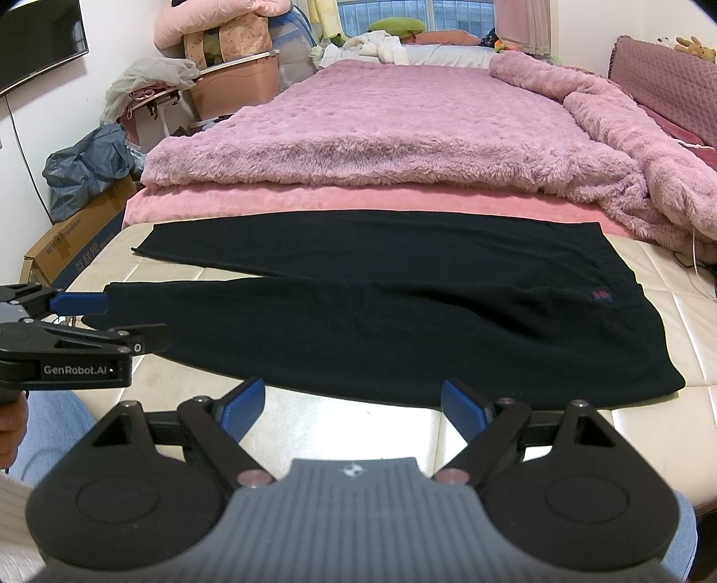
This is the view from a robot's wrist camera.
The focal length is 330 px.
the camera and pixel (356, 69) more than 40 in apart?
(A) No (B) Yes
B
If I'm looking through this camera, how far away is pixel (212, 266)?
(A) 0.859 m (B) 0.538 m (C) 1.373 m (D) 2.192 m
B
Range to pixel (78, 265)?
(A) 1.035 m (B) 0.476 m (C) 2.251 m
A
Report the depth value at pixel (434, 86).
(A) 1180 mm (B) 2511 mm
A
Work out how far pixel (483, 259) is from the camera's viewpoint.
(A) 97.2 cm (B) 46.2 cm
B
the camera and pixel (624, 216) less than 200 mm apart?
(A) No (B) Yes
A
